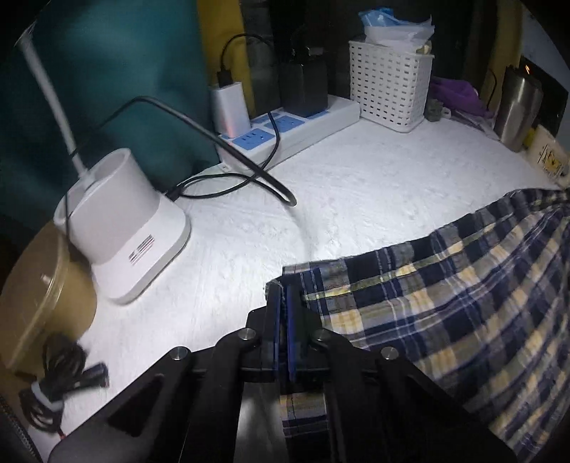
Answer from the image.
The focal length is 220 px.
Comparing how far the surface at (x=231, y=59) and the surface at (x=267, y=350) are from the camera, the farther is the surface at (x=231, y=59).
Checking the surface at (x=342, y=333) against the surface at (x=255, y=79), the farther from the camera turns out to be the surface at (x=255, y=79).
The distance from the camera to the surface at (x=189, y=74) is 12.5 cm.
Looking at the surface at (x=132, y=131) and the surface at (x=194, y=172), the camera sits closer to the surface at (x=132, y=131).
